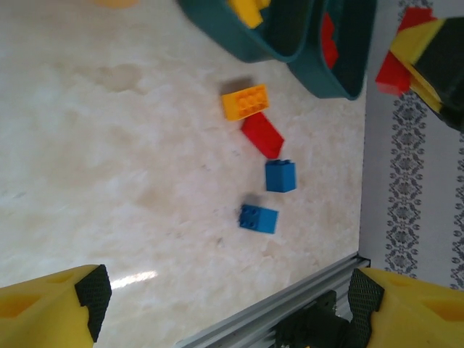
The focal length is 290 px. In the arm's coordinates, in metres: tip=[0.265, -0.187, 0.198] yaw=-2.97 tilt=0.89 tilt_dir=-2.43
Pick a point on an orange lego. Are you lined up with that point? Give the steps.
Orange lego: at (243, 103)
Going straight down, the gripper lands at: (56, 210)
Gap right in the picture ≈ 0.195 m
Gap up in the picture ≈ 0.110 m
Picture right, in the arm's axes = (cos(yaw), sin(yaw)) = (cos(-2.97), sin(-2.97)) = (-0.985, -0.171)
Picture up, in the arm's axes = (-sin(yaw), cos(yaw)) = (0.171, -0.985)
Move = gap right × picture right + gap up × picture up = 0.195 × (-0.985, -0.171) + 0.110 × (0.171, -0.985) = (-0.173, -0.142) m
Target = tip + move = (0.265, -0.187) + (-0.173, -0.142) = (0.092, -0.329) m
Distance to move = √((-0.173)² + (-0.142)²) = 0.224 m
Lined up (within 0.02 m)? 0.224 ≥ 0.02, so no
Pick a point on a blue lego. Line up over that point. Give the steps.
Blue lego: at (257, 219)
Going straight down, the gripper lands at: (56, 210)
Gap right in the picture ≈ 0.215 m
Gap up in the picture ≈ -0.031 m
Picture right, in the arm's axes = (cos(yaw), sin(yaw)) = (cos(-2.97), sin(-2.97)) = (-0.985, -0.171)
Picture up, in the arm's axes = (-sin(yaw), cos(yaw)) = (0.171, -0.985)
Move = gap right × picture right + gap up × picture up = 0.215 × (-0.985, -0.171) + (-0.031) × (0.171, -0.985) = (-0.217, -0.006) m
Target = tip + move = (0.265, -0.187) + (-0.217, -0.006) = (0.048, -0.193) m
Distance to move = √((-0.217)² + (-0.006)²) = 0.217 m
Lined up to begin with (within 0.02 m)? 0.217 ≥ 0.02, so no
